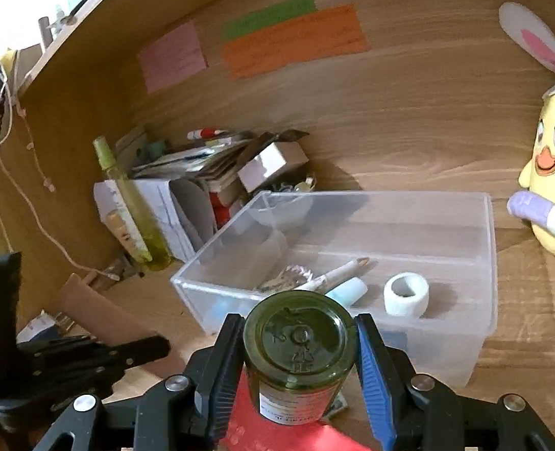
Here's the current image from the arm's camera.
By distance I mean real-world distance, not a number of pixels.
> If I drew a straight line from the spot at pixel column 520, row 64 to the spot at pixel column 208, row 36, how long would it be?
The spot at pixel column 520, row 64 and the spot at pixel column 208, row 36 sit about 42.3 cm from each other.
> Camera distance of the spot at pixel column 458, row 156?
The range from the camera to the spot at pixel column 458, row 156 is 34.7 cm.
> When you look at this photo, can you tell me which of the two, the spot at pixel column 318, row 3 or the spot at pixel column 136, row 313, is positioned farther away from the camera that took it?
Of the spot at pixel column 318, row 3 and the spot at pixel column 136, row 313, the one farther from the camera is the spot at pixel column 136, row 313.
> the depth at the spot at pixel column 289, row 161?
The spot at pixel column 289, row 161 sits 40.2 cm from the camera.
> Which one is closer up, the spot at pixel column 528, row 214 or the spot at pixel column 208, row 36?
For the spot at pixel column 528, row 214 versus the spot at pixel column 208, row 36, closer to the camera is the spot at pixel column 528, row 214.
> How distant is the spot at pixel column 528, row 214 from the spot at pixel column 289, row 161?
The spot at pixel column 289, row 161 and the spot at pixel column 528, row 214 sit about 28.7 cm from each other.
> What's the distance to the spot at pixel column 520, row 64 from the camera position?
The spot at pixel column 520, row 64 lies at roughly 24.4 cm from the camera.
